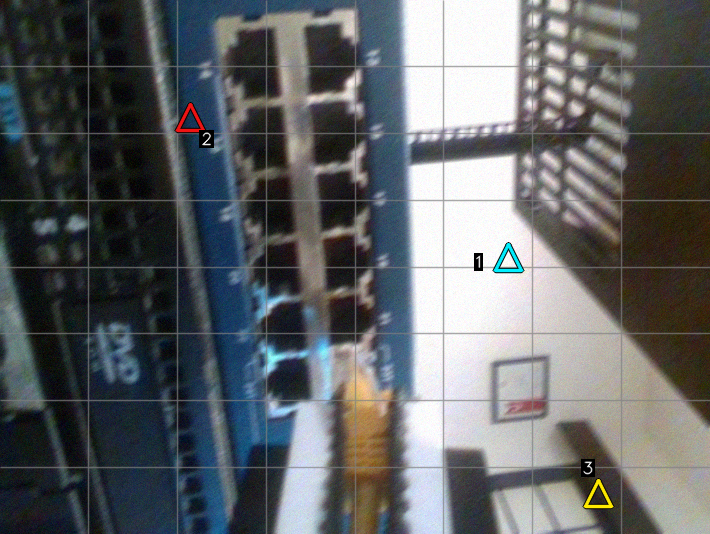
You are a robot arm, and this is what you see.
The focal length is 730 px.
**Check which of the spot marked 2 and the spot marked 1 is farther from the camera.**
spot marked 1

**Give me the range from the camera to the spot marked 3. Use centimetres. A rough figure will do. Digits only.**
439

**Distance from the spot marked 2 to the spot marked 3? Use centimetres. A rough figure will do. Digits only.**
471

